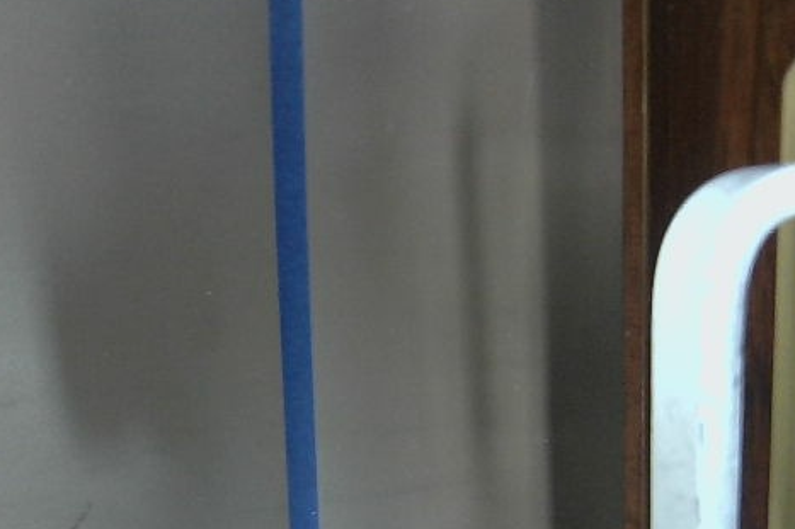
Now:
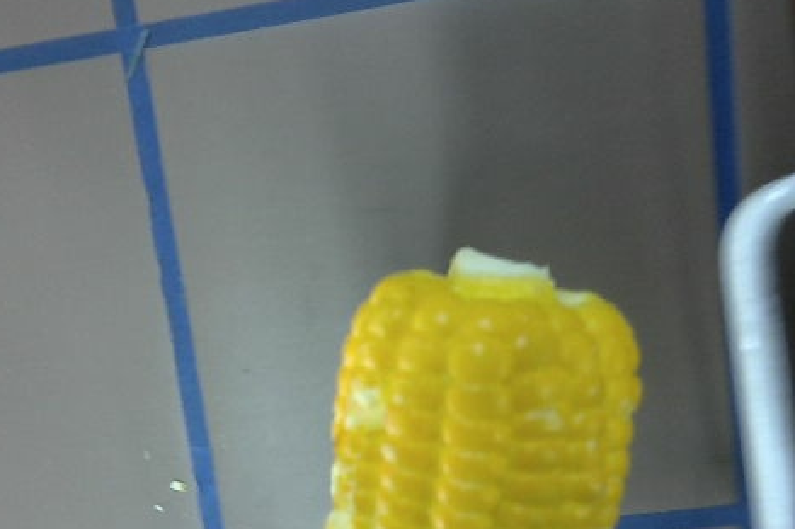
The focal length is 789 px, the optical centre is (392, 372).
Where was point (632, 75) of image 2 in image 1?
[175, 38]
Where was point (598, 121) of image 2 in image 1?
[122, 94]
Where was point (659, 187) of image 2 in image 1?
[207, 204]
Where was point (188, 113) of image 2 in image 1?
out of view
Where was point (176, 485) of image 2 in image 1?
out of view
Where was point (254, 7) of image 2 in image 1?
out of view
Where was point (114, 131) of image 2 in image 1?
out of view
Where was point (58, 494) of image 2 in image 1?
out of view
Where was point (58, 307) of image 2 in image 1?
out of view
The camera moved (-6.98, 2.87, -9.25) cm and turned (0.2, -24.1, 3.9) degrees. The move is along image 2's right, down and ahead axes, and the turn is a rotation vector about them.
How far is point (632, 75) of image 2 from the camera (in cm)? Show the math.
In image 1: (175, 38)
Lens distortion: small
With the camera's turn undone = (175, 38) rotated by (-0.2, 24.1, -3.9) degrees = (491, 55)
Parallax in x = 491 - 632 = -141 px
Pixels from centre = 491 - 392 = 99 px
Depth = (focal length * move right - pixels from centre * move ahead) / parallax = (789 * (-6.98) - 99 * (-9.25)) / (-141) = (-5507.22 - (-915.75)) / (-141) = -4591.47 / (-141) = 32.6 cm
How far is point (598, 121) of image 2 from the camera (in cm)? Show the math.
In image 1: (122, 94)
Lens distortion: small
With the camera's turn undone = (122, 94) rotated by (-0.2, 24.1, -3.9) degrees = (447, 119)
Parallax in x = 447 - 598 = -151 px
Pixels from centre = 447 - 392 = 55 px
Depth = (focal length * move right - pixels from centre * move ahead) / parallax = (789 * (-6.98) - 55 * (-9.25)) / (-151) = (-5507.22 - (-508.75)) / (-151) = -4998.47 / (-151) = 33.1 cm
